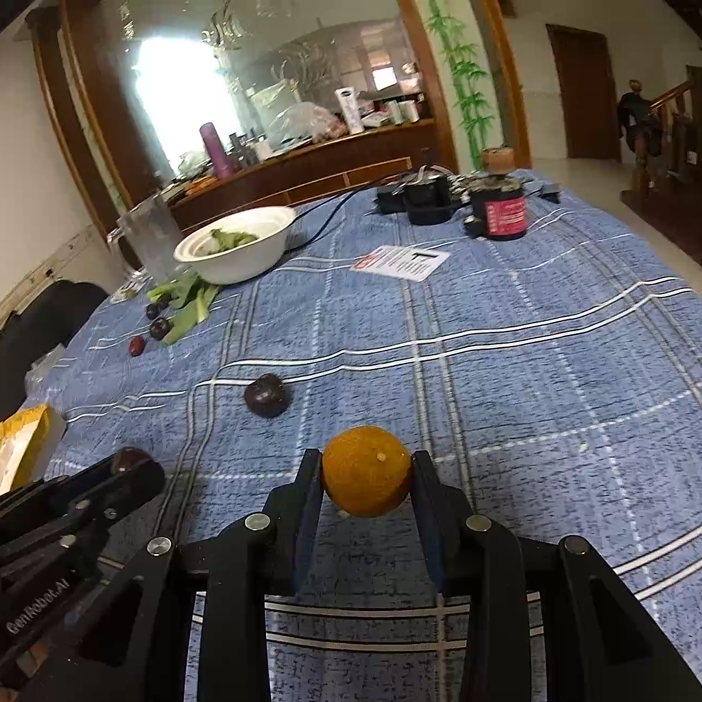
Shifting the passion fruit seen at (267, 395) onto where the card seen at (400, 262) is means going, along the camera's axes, 9.1 centimetres to the right, 11.5 centimetres up and 10.5 centimetres forward.
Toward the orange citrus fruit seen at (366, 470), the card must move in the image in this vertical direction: down.
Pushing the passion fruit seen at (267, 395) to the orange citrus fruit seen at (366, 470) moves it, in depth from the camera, closer
